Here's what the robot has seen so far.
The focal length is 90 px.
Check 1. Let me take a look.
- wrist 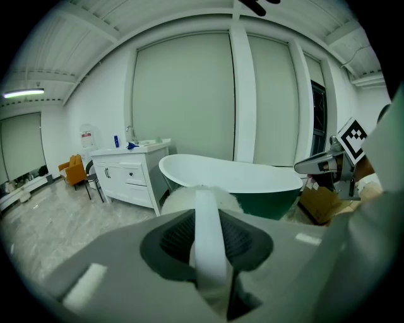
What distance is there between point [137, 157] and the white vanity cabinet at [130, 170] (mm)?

about 175 millimetres

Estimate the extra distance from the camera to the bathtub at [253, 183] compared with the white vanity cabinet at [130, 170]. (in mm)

about 281 millimetres

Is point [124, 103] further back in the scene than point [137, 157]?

yep

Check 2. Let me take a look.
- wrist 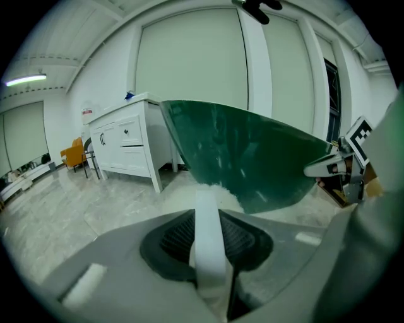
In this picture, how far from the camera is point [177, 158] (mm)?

about 1103 millimetres

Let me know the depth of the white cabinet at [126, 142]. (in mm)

about 634 millimetres

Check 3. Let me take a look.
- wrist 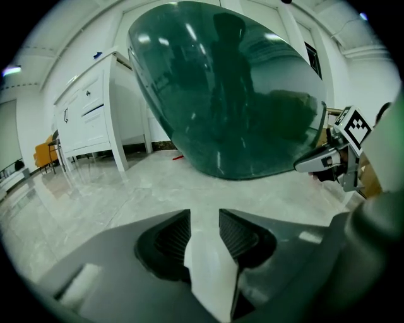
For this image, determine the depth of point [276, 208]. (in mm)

about 236 millimetres

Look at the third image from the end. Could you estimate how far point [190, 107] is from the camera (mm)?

about 1092 millimetres

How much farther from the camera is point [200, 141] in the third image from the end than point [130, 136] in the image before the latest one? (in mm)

599 millimetres

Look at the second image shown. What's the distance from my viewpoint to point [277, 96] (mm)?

about 797 millimetres

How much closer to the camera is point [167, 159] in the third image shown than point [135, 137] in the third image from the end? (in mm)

446 millimetres

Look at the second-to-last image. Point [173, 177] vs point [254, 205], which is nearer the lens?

point [254, 205]

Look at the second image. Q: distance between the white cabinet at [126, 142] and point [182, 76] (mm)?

about 967 millimetres

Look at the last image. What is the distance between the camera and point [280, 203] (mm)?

about 251 millimetres

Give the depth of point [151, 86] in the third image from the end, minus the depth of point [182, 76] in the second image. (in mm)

150 millimetres

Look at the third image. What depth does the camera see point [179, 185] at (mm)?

about 373 millimetres

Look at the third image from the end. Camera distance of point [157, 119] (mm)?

about 1178 millimetres

